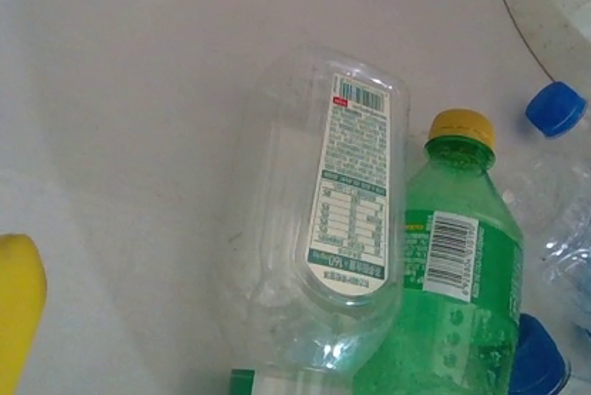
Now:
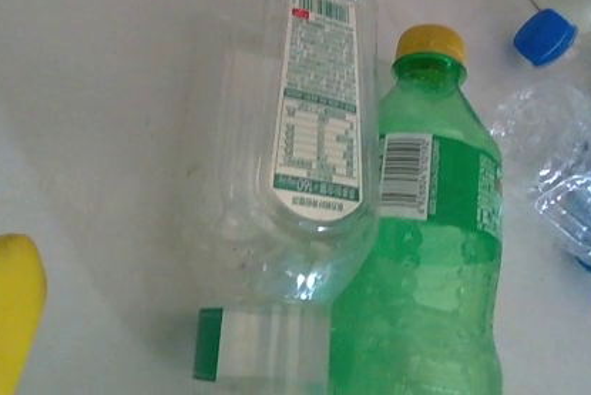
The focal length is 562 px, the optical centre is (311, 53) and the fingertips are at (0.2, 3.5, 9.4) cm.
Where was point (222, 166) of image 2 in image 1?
[262, 238]
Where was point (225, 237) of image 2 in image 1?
[261, 304]
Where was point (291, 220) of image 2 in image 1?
[322, 293]
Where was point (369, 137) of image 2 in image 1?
[396, 218]
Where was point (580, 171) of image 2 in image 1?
[586, 245]
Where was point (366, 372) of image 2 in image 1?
out of view
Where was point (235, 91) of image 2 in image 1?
[278, 170]
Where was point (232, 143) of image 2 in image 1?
[273, 217]
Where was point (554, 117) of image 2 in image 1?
[562, 190]
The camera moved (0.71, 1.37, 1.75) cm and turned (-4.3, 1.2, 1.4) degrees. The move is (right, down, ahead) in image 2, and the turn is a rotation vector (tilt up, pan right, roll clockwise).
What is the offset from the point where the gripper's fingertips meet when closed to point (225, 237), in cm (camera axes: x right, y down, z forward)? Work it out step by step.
Same point in image 1: (261, 304)
Lens distortion: small
Corrected for the turn = (261, 304) rotated by (4.3, -1.2, -1.4) degrees = (256, 257)
Parallax in x = 256 - 225 = 31 px
Pixels from centre = 256 - 311 = -55 px
Depth = (focal length * move right - pixels from centre * move ahead) / parallax = (562 * 0.71 - (-55) * 1.75) / 31 = (399.02 - (-96.25)) / 31 = 495.27 / 31 = 16.0 cm
Right of the camera = (x - centre x) * depth / focal length = (225 - 311) * 16.0 / 562 = -2.4 cm
Down from the camera = (y - centre y) * depth / focal length = (237 - 53) * 16.0 / 562 = 5.2 cm
From the fingertips = (right, down, depth) - fingertips = (-2.4, 5.2, 16.0) - (0.2, 3.5, 9.4) = (-2.6, 1.7, 6.6) cm
Is that point where the fingertips would close? no
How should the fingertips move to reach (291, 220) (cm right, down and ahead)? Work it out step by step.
Same point in image 1: (322, 293)
Lens distortion: small, but there's too little parallax to triangulate reliably
Estimated depth ~ 15.9 cm
Right of the camera = (x - centre x) * depth / focal length = (291 - 311) * 15.9 / 562 = -0.6 cm
Down from the camera = (y - centre y) * depth / focal length = (220 - 53) * 15.9 / 562 = 4.7 cm
From the fingertips = (right, down, depth) - fingertips = (-0.6, 4.7, 15.9) - (0.2, 3.5, 9.4) = (-0.8, 1.2, 6.5) cm
Is that point where the fingertips would close? no
